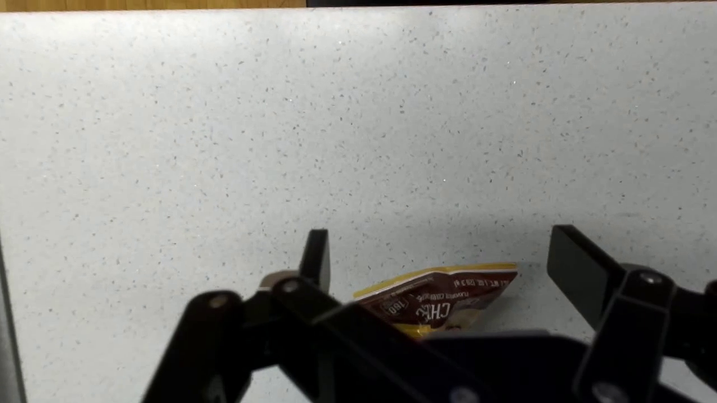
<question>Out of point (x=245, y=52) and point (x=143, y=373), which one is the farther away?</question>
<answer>Point (x=143, y=373) is farther.</answer>
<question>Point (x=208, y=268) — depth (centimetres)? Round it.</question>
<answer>Maybe 36 cm.</answer>
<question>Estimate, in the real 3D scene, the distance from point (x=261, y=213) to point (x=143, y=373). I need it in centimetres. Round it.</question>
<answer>roughly 19 cm</answer>
